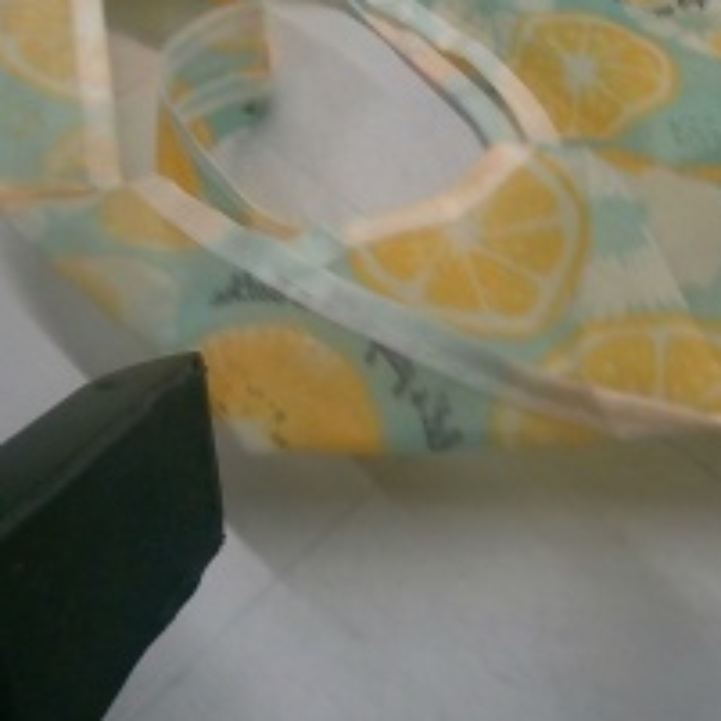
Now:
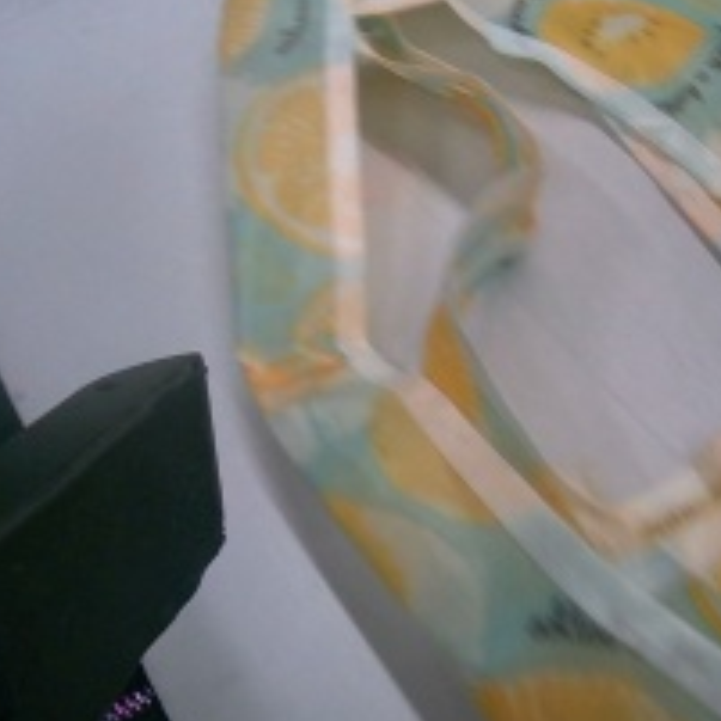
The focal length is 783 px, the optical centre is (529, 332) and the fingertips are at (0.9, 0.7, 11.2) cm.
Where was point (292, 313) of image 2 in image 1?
[41, 151]
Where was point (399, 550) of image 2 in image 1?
[114, 281]
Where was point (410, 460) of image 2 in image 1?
[130, 221]
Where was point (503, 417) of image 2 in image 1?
[219, 186]
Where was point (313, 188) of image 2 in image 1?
[60, 49]
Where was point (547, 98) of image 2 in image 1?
out of view
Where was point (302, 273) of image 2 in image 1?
[51, 118]
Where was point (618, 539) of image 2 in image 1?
[291, 230]
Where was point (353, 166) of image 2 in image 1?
[98, 31]
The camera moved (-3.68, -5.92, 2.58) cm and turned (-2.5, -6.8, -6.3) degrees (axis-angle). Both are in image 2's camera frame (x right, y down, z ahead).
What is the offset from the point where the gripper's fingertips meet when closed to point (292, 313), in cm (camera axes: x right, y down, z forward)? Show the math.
In image 1: (41, 151)
Lens distortion: small
With the camera's turn undone = (41, 151) rotated by (2.5, 6.8, 6.3) degrees = (179, 82)
Disparity in y = 82 - 313 = -231 px
Pixels from centre = 82 - 332 = -250 px
Depth = (focal length * move down - pixels from centre * move ahead) / disparity = (783 * (-5.92) - (-250) * 2.58) / (-231) = (-4635.36 - (-645)) / (-231) = -3990.36 / (-231) = 17.3 cm
Right of the camera = (x - centre x) * depth / focal length = (292 - 529) * 17.3 / 783 = -5.2 cm
Down from the camera = (y - centre y) * depth / focal length = (313 - 332) * 17.3 / 783 = -0.4 cm
Offset = (right, down, depth) - fingertips = (-5.2, -0.4, 17.3) - (0.9, 0.7, 11.2) = (-6.1, -1.1, 6.1) cm
If I closed now, would that point be between the fingertips? no
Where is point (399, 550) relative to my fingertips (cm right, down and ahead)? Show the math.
In image 1: (114, 281)
Lens distortion: small
With the camera's turn undone = (114, 281) rotated by (2.5, 6.8, 6.3) degrees = (234, 212)
Disparity in y = 212 - 550 = -338 px
Pixels from centre = 212 - 332 = -120 px
Depth = (focal length * move down - pixels from centre * move ahead) / disparity = (783 * (-5.92) - (-120) * 2.58) / (-338) = (-4635.36 - (-309.6)) / (-338) = -4325.76 / (-338) = 12.8 cm
Right of the camera = (x - centre x) * depth / focal length = (399 - 529) * 12.8 / 783 = -2.1 cm
Down from the camera = (y - centre y) * depth / focal length = (550 - 332) * 12.8 / 783 = 3.6 cm
Offset = (right, down, depth) - fingertips = (-2.1, 3.6, 12.8) - (0.9, 0.7, 11.2) = (-3.0, 2.9, 1.6) cm
If I closed now, would that point be between the fingertips? no
